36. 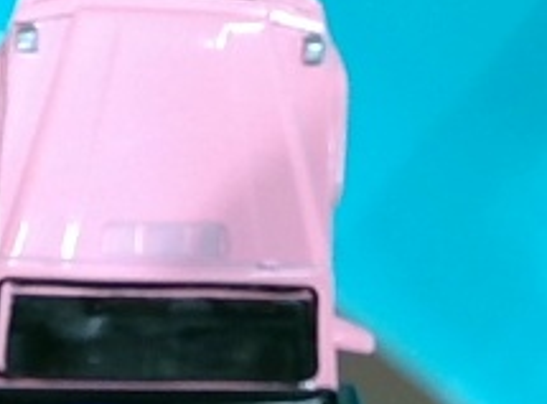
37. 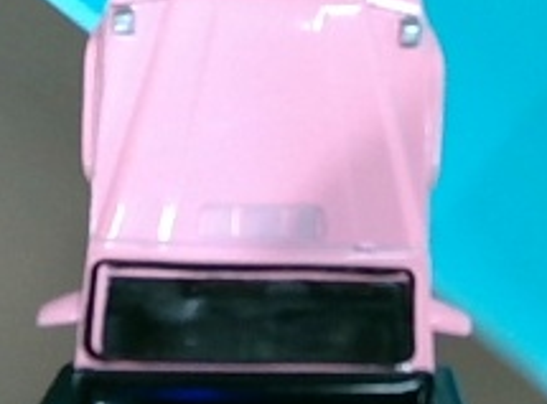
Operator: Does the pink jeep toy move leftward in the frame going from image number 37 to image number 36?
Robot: yes
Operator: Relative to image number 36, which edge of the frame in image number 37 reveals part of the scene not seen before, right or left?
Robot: left
